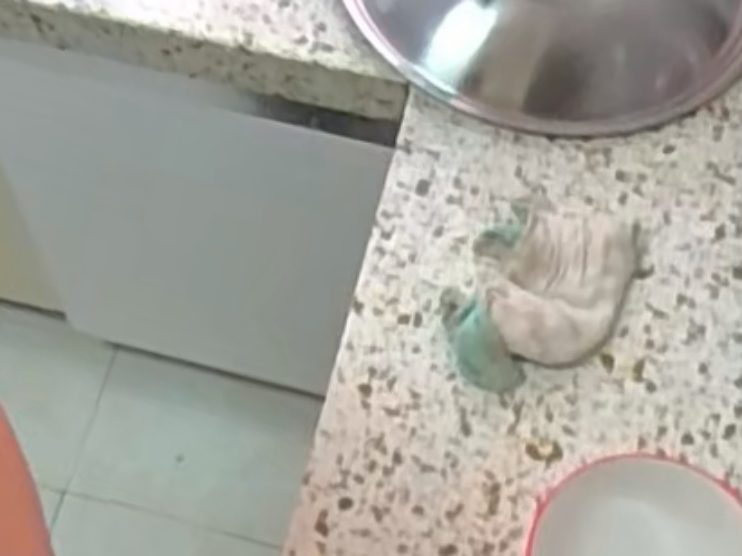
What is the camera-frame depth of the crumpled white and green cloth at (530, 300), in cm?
67.4
